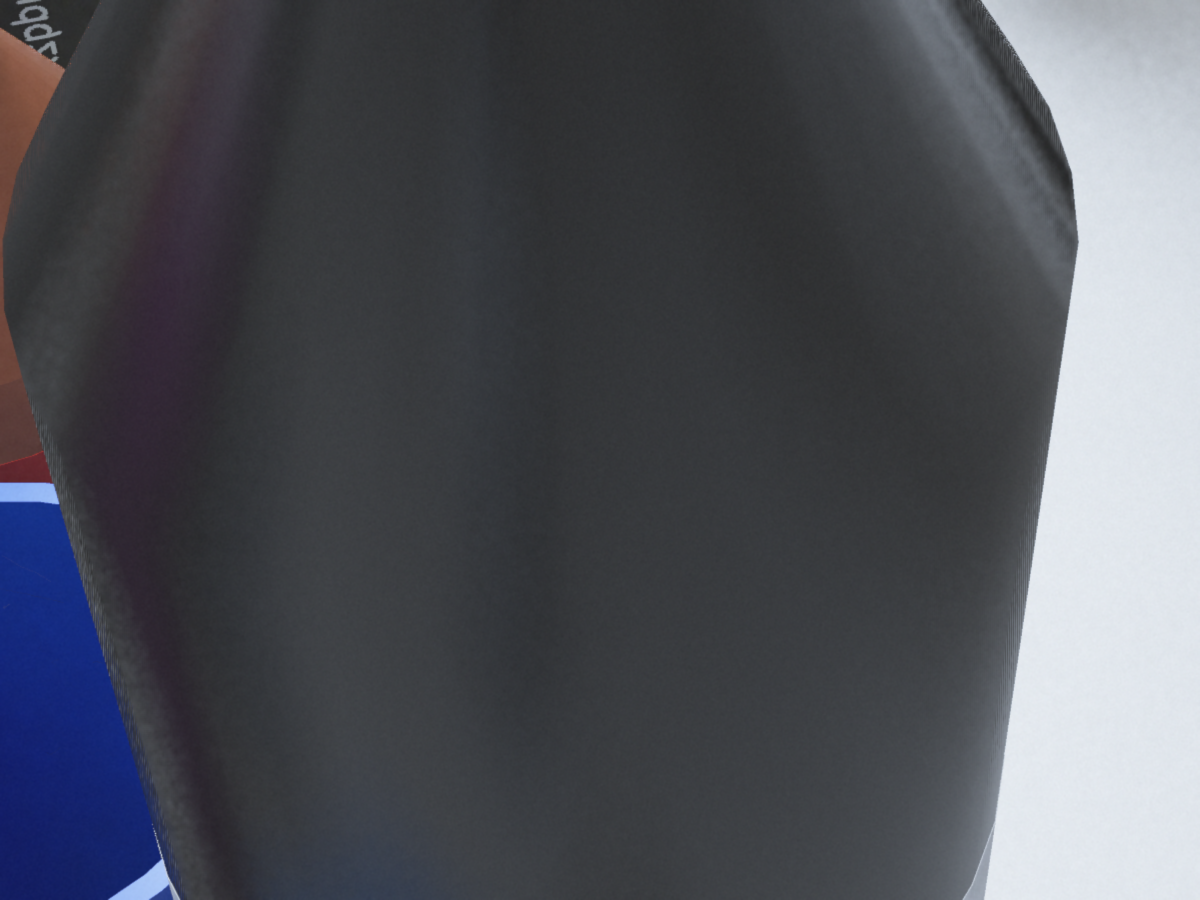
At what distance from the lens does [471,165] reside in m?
0.197

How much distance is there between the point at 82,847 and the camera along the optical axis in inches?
16.80

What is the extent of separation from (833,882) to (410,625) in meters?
0.058

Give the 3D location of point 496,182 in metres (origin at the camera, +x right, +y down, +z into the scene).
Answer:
(-0.007, -0.018, 0.198)

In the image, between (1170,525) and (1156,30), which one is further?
(1156,30)

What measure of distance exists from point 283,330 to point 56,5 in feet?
0.909

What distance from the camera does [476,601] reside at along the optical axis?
21.1 cm

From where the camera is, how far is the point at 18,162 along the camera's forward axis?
1.258 feet

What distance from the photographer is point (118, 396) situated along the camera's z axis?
0.717 feet

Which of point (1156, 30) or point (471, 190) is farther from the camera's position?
point (1156, 30)

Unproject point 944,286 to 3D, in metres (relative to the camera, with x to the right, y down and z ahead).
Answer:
(0.026, -0.012, 0.216)

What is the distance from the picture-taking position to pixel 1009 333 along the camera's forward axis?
0.222 m

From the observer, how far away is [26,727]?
40.6cm

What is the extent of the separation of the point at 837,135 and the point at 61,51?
293 millimetres

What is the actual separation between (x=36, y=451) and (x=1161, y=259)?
0.768 feet

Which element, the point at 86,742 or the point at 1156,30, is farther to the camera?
the point at 1156,30

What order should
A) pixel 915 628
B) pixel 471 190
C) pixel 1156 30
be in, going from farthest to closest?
pixel 1156 30 → pixel 915 628 → pixel 471 190

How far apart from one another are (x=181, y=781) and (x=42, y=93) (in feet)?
0.527

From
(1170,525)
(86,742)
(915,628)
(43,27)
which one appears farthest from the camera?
(1170,525)

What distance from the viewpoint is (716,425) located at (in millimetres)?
207

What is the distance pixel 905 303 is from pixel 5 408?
0.677 ft

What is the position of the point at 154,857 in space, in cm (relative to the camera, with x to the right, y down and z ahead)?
(-6.5, 6.0, 42.7)

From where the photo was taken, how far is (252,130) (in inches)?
7.98
